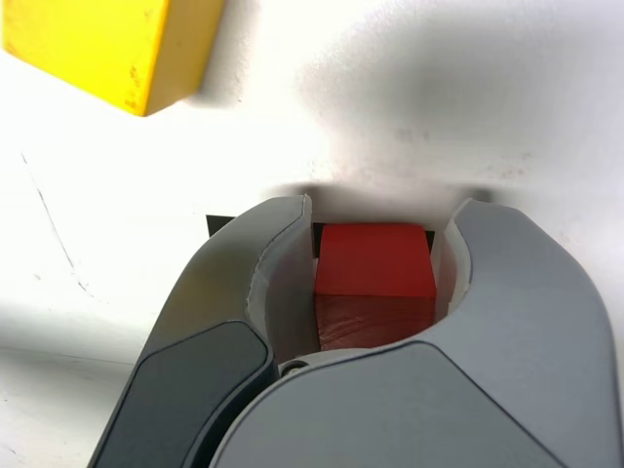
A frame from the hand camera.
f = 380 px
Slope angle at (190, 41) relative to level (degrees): 89
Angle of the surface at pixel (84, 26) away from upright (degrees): 89
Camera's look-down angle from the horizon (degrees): 57
